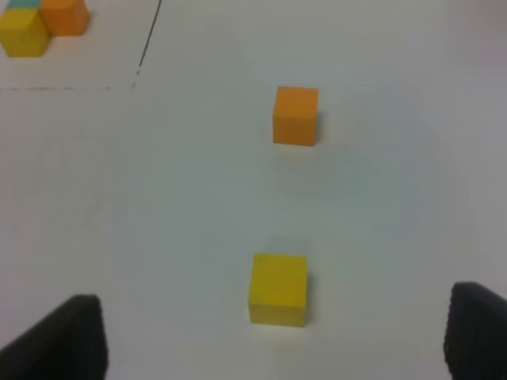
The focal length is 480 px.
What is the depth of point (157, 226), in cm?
35.1
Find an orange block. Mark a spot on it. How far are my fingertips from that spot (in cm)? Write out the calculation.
Where the fingertips would meet: at (265, 310), depth ≈ 12.0 cm
Orange block: at (295, 115), depth ≈ 37.0 cm
Ahead = object depth - fingertip depth = 37.0 - 12.0 = 25.0 cm
Right of the fingertips ≈ 2.9 cm
Down from the fingertips ≈ -8.7 cm
Straight-line distance = √(ahead² + right² + down²) = √(25.0² + 2.9² + (-8.7)²) = 26.6 cm
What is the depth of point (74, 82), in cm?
44.3
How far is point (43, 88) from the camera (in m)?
0.439
